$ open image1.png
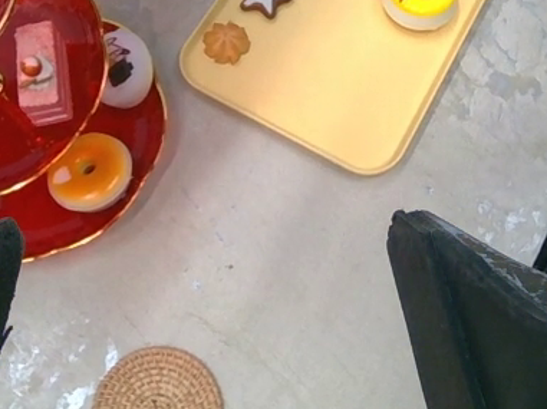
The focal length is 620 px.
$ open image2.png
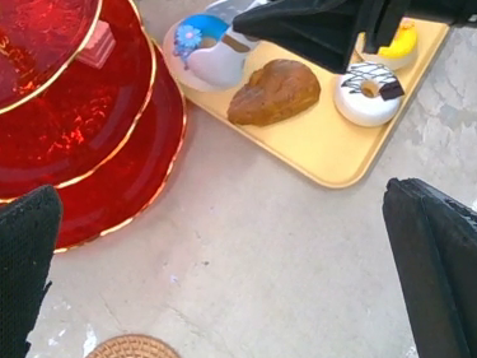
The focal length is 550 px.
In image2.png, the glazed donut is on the right.
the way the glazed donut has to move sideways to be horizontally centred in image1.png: right.
